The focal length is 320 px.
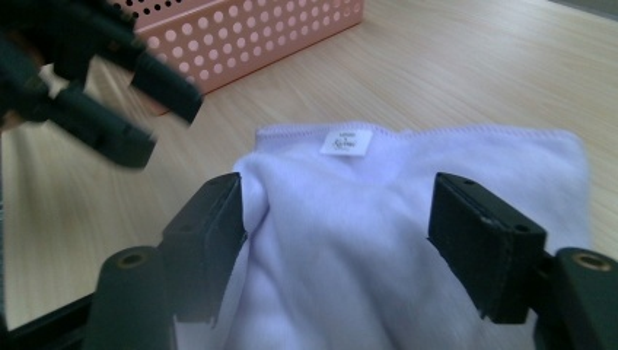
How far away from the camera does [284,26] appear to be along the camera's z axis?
32.6 cm

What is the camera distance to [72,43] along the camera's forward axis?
16.2 centimetres

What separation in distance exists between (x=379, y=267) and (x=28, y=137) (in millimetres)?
369

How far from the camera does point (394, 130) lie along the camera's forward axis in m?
0.268

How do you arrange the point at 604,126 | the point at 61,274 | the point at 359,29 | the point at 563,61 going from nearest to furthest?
the point at 61,274 → the point at 604,126 → the point at 563,61 → the point at 359,29

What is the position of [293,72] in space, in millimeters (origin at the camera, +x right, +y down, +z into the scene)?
(-16, -109, 338)

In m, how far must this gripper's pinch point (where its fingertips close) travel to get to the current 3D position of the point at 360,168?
0.080

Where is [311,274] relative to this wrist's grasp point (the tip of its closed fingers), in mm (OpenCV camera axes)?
(-8, 31, 7)

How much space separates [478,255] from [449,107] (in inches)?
9.27

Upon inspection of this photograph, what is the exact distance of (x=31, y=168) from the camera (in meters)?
0.282

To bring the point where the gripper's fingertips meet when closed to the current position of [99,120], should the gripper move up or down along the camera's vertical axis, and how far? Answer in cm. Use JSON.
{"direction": "up", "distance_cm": 2.9}

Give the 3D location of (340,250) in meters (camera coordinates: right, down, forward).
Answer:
(0.012, 0.027, 0.115)

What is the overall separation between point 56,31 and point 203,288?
168 mm

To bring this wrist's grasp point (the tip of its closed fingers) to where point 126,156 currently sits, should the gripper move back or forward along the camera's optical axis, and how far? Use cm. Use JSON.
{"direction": "forward", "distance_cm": 2.5}

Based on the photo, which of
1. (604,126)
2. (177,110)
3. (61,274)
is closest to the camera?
(177,110)

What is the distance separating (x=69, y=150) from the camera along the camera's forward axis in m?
0.293

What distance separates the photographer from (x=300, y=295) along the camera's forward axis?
120 millimetres

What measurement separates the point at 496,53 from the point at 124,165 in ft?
1.165

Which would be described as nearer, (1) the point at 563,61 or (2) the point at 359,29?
(1) the point at 563,61

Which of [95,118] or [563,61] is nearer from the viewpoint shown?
[95,118]

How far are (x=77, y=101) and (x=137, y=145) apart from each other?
1.10 inches

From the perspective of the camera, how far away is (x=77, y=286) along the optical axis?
0.206 metres

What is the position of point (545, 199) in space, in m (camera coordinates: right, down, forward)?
(0.115, 0.012, 0.153)

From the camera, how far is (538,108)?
270 millimetres

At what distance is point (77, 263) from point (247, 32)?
0.239m

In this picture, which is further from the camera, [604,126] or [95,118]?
[604,126]

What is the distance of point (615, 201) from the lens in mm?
210
